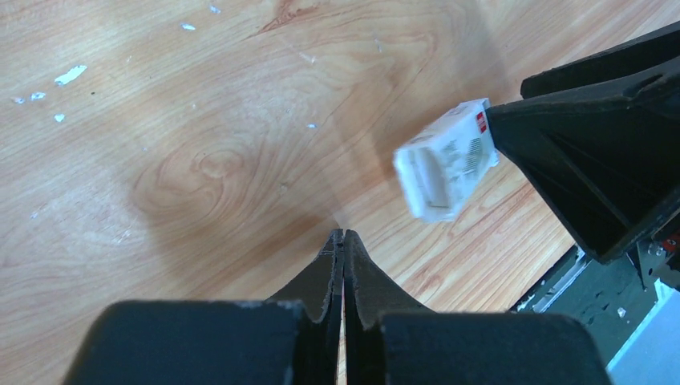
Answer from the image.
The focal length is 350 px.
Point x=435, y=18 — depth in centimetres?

15.8 cm from the camera.

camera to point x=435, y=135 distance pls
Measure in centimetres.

I'd estimate 13.7 cm.

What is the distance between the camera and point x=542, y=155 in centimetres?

14.0 cm.

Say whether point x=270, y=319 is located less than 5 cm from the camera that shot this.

yes

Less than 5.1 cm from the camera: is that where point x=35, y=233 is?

no

